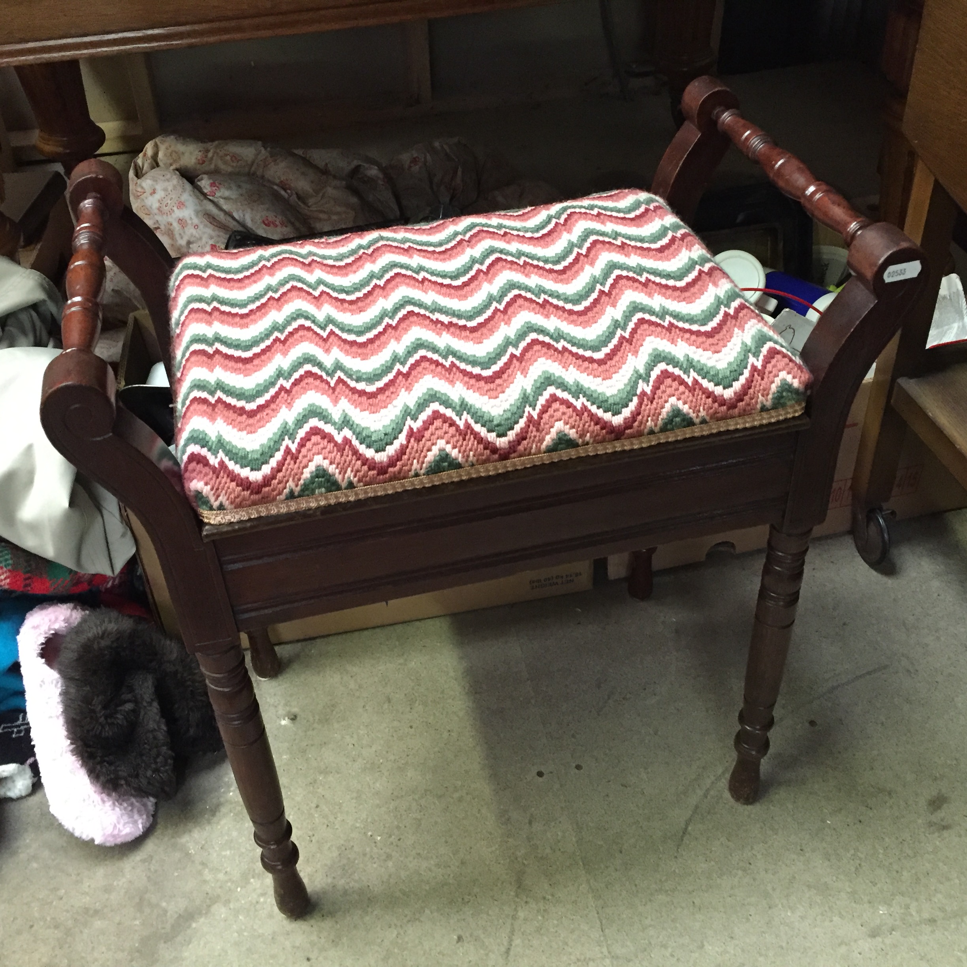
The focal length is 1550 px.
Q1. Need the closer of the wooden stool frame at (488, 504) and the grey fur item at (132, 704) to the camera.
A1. The wooden stool frame.

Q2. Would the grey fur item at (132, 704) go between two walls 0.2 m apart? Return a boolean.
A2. True

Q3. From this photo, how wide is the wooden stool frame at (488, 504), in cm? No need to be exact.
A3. Around 54 cm across.

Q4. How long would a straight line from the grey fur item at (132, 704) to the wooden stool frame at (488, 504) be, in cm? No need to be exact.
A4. roughly 49 cm

